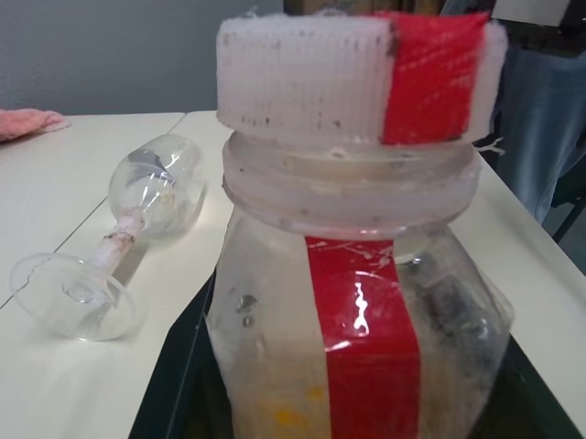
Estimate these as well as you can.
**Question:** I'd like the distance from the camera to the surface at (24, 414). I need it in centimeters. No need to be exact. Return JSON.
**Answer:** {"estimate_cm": 18}

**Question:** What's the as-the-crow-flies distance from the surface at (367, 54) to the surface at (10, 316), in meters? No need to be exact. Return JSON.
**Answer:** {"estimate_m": 0.28}

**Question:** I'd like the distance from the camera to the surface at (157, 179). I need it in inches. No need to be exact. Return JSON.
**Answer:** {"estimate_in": 11}

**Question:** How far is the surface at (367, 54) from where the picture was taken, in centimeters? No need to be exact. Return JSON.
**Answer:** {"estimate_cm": 6}

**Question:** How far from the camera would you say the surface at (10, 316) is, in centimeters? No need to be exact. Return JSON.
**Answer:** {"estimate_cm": 24}

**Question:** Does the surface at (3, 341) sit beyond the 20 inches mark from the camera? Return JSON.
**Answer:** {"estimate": false}

